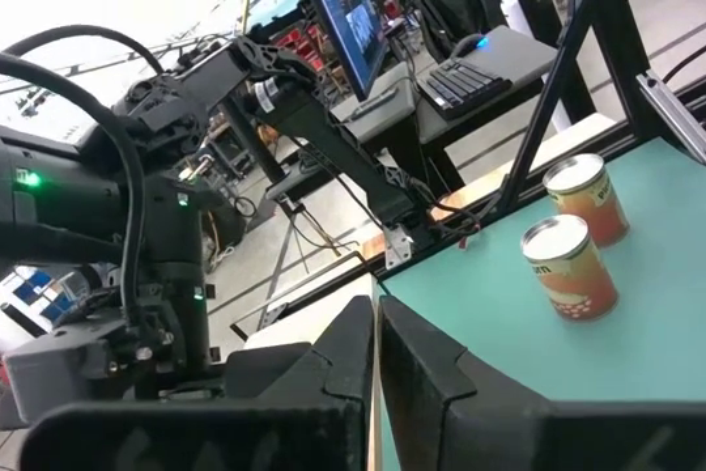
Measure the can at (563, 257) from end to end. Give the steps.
Physical size ≈ 11.8 cm
Edges: (546, 218), (591, 320)
Size in the image = √((591 - 546)² + (320 - 218)²) = 111 px
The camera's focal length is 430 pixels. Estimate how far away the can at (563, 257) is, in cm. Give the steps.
Depth = focal length · physical size / size in the image = 430 · 11.8 / 111 = 45.7 cm
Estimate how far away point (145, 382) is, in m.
0.224
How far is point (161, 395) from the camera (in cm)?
23.6
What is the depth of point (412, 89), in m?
1.141
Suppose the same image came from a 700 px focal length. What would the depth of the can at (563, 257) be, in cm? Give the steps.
Depth = focal length · physical size / size in the image = 700 · 11.8 / 111 = 74.4 cm
